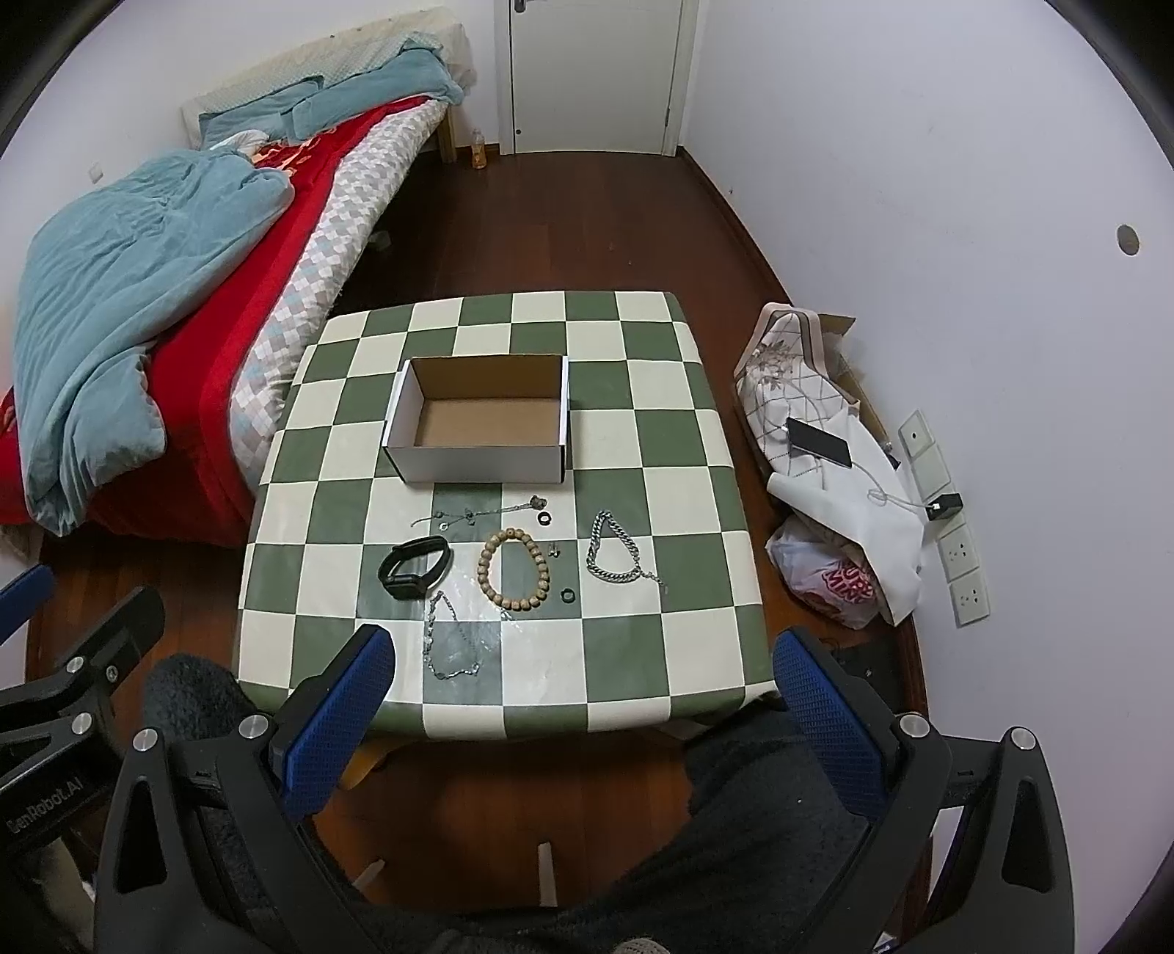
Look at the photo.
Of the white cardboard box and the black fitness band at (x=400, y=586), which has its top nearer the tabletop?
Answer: It's the black fitness band.
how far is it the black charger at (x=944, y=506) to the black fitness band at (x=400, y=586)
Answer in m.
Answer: Just about 0.881 m.
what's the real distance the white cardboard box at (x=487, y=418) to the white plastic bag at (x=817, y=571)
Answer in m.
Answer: Around 0.670 m, point to point.
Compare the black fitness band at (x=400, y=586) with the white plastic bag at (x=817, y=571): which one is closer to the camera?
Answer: The black fitness band is closest.
